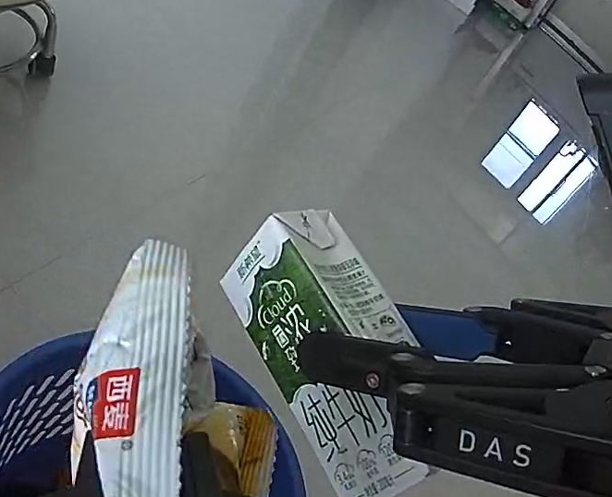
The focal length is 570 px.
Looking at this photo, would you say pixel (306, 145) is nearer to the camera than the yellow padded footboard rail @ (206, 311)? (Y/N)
This image doesn't seem to have a yellow padded footboard rail in it.
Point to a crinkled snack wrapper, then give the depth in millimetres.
(140, 425), 98 mm
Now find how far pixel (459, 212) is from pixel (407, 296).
I get 408 mm.
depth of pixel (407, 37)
2039 mm, roughly.
